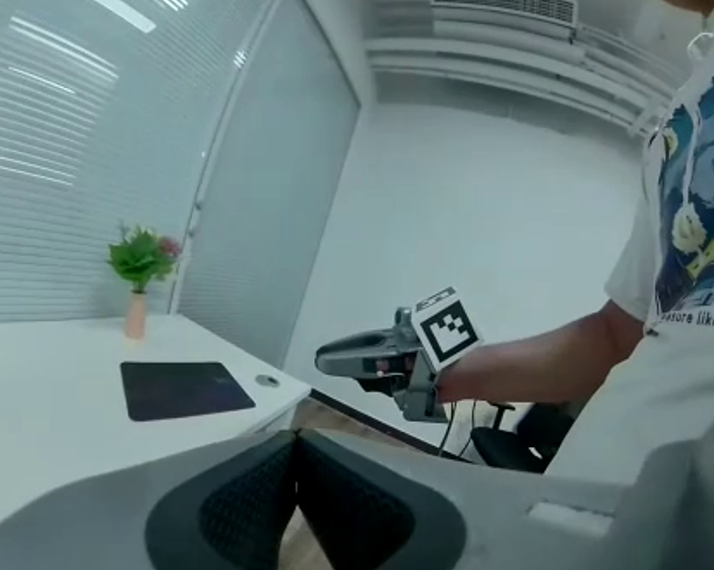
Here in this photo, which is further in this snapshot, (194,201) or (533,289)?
(533,289)

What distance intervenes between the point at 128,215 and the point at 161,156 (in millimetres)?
224

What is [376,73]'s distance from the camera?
2029 millimetres

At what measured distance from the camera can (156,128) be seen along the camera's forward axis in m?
0.596

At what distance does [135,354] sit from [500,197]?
2323 mm

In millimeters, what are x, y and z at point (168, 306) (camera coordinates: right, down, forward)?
(-705, 79, 818)

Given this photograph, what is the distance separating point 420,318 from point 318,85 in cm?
167.2

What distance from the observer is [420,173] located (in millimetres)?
2007

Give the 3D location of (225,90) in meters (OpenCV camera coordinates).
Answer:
(-0.469, -0.768, 0.793)

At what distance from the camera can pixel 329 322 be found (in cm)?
201.0

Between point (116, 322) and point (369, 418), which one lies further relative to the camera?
point (369, 418)

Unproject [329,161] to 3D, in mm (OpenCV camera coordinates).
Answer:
(-170, -869, 1738)

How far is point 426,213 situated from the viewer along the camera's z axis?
6.496 ft

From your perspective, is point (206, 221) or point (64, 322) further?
point (206, 221)

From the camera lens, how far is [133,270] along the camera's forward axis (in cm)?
47.9

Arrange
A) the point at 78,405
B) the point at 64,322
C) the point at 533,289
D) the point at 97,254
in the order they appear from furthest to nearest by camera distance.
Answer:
the point at 533,289
the point at 97,254
the point at 64,322
the point at 78,405

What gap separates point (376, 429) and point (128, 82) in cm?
247.1

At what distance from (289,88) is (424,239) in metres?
1.345

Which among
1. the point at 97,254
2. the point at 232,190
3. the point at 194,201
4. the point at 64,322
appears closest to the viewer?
the point at 64,322

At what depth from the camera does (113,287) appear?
594mm

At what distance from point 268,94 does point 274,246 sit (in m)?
0.785

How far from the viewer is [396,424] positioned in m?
1.964

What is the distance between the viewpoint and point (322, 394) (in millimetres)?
2060
